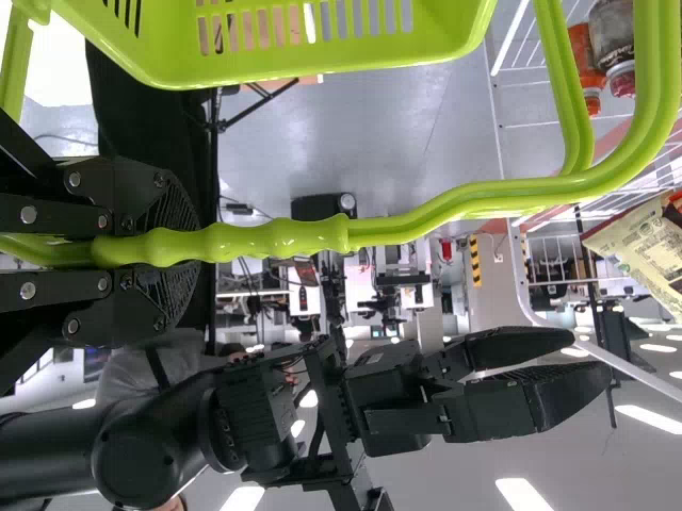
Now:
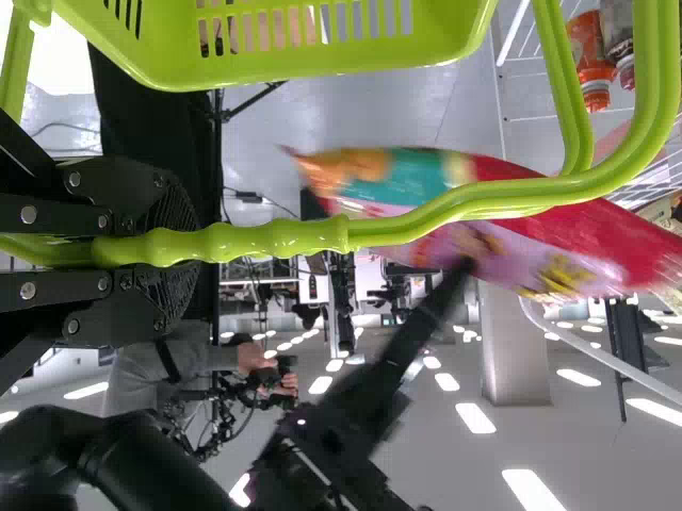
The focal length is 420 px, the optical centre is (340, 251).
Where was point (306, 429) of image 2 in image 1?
moved
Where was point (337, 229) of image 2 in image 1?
moved
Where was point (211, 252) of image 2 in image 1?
moved
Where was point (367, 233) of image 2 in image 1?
moved
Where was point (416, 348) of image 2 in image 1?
moved
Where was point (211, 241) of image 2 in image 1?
moved
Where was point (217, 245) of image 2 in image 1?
moved
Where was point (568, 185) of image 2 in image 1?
moved
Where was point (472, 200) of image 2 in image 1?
moved
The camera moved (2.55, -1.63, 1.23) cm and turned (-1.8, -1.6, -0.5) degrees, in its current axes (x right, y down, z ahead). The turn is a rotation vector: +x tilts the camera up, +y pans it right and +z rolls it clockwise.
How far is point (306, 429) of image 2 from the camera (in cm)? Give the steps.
Match in image 1: it moved, so can't triangulate
Depth by eye ≈ 31.9 cm
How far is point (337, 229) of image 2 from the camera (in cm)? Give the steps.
Match in image 1: it moved, so can't triangulate
Depth by eye ≈ 13.5 cm
